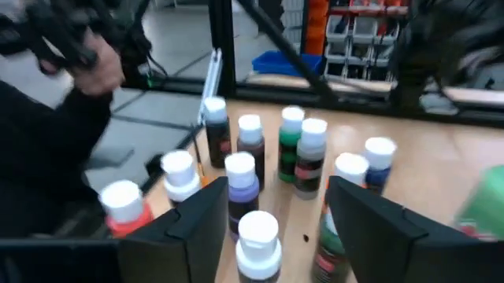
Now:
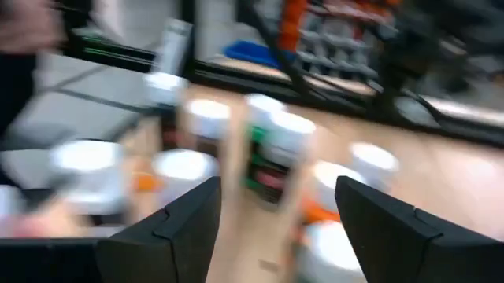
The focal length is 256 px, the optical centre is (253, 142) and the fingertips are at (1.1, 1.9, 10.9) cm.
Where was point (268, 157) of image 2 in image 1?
[300, 155]
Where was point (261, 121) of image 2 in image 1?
[290, 127]
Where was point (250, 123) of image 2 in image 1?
[282, 129]
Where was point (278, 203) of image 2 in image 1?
[310, 190]
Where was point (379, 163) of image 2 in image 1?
[384, 152]
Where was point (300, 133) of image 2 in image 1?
[320, 134]
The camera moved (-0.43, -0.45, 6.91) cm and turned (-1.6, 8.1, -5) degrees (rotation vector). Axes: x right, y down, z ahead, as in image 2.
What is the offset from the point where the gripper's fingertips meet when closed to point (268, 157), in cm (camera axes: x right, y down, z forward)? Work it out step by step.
Same point in image 1: (300, 155)
Lens distortion: small
Corrected for the turn = (300, 155) rotated by (1.6, -8.1, 5) degrees = (262, 150)
Parallax in y = 150 - 157 = -7 px, too small to triangulate
Depth: about 22.8 cm
Right of the camera = (x - centre x) * depth / focal length = (268 - 253) * 22.8 / 256 = 1.3 cm
Down from the camera = (y - centre y) * depth / focal length = (157 - 142) * 22.8 / 256 = 1.3 cm
From the fingertips = (right, down, depth) - fingertips = (1.3, 1.3, 22.8) - (1.1, 1.9, 10.9) = (0.2, -0.6, 11.9) cm
Would closing now pinch that exact spot? no
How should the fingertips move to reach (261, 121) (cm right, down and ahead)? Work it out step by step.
Same point in image 1: (290, 127)
Lens distortion: small
Corrected for the turn = (290, 127) rotated by (1.6, -8.1, 5) degrees = (255, 122)
Parallax in x = 255 - 261 = -6 px, too small to triangulate
Depth: about 23.6 cm
Right of the camera = (x - centre x) * depth / focal length = (261 - 253) * 23.6 / 256 = 0.7 cm
Down from the camera = (y - centre y) * depth / focal length = (121 - 142) * 23.6 / 256 = -1.9 cm
From the fingertips = (right, down, depth) - fingertips = (0.7, -1.9, 23.6) - (1.1, 1.9, 10.9) = (-0.4, -3.8, 12.7) cm
Would closing now pinch that exact spot? no
